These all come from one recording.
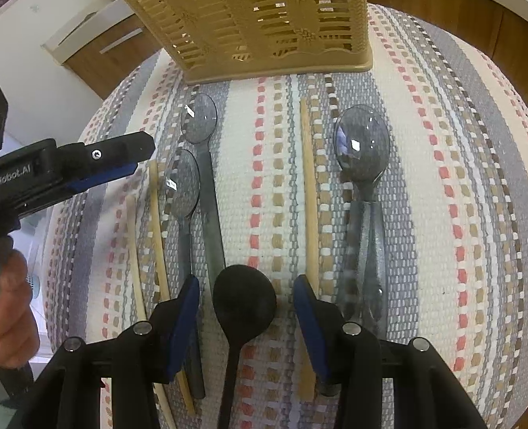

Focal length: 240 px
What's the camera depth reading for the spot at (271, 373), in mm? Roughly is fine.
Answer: 115
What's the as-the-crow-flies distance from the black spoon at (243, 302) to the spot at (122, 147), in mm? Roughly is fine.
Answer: 112
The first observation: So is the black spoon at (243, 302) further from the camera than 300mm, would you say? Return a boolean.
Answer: False
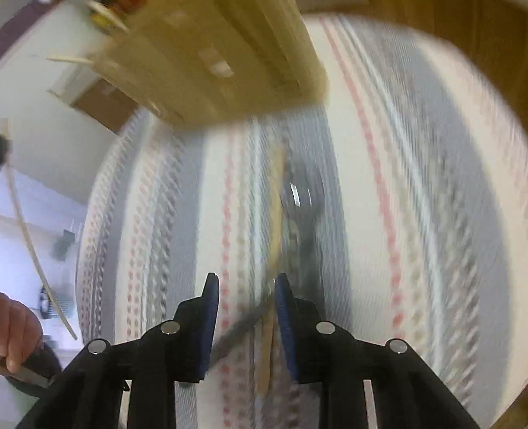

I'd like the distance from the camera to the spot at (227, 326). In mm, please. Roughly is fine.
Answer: 175
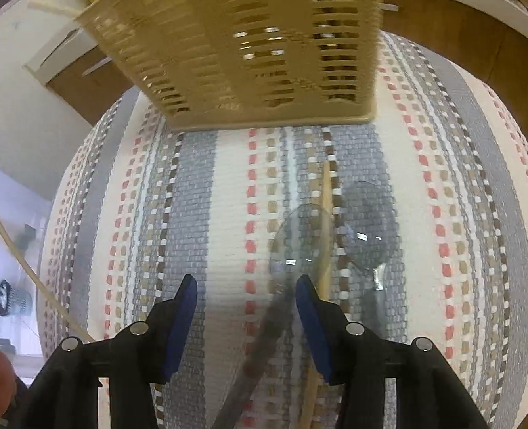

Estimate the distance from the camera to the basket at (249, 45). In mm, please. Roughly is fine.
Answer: 117
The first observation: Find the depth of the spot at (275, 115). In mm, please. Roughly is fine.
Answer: 175
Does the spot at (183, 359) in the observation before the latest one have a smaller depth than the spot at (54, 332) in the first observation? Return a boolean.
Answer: True
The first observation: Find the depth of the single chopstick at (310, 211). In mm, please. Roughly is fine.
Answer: 141
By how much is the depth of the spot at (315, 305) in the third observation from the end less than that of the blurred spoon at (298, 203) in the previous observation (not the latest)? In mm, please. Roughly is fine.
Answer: 92
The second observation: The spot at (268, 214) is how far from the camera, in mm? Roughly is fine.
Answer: 193
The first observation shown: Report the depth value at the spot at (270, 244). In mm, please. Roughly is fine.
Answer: 142
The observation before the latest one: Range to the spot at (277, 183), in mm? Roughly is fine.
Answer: 198
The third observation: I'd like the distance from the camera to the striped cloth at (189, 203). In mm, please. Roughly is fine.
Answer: 178
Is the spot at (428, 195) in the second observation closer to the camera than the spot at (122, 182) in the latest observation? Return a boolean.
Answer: True
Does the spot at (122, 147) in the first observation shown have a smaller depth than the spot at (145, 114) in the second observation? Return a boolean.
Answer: True
